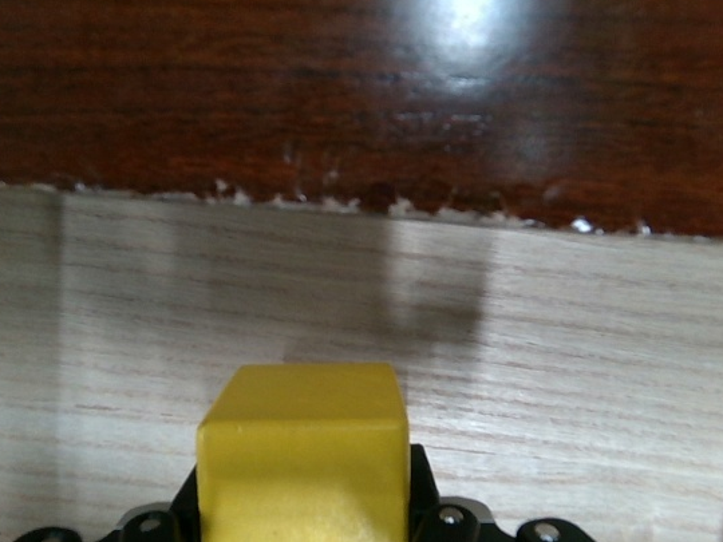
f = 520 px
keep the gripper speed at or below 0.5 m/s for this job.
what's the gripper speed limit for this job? the gripper speed limit is 0.5 m/s.
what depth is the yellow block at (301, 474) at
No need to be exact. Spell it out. twelve centimetres
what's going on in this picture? a yellow block sits between black gripper parts over a pale wood-grain surface, with a glossy dark brown wood-grain surface with a chipped edge at the top.
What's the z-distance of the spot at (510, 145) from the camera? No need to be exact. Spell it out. eight centimetres
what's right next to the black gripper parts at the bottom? a yellow block
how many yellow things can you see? there's just one yellow thing.
